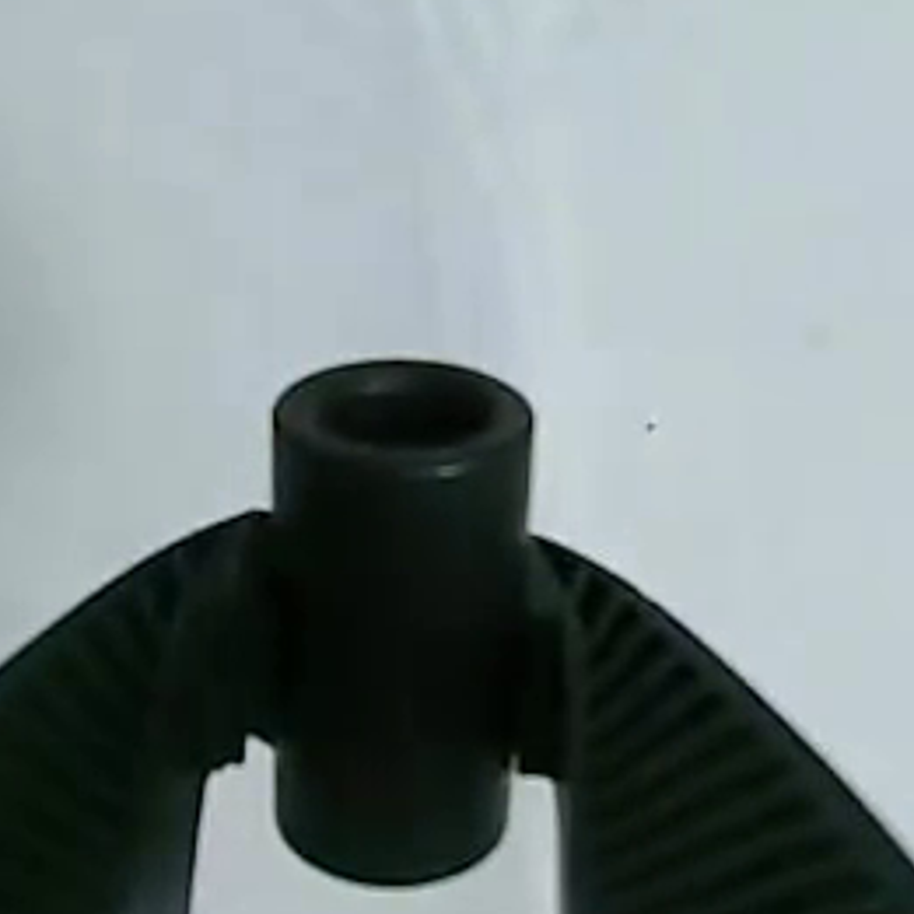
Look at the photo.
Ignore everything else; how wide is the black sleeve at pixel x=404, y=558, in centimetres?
Approx. 2.0 centimetres
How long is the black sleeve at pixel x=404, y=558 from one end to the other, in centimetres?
Approx. 4.4 centimetres
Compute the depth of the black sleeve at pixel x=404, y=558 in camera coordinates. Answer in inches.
Approx. 4.7 inches
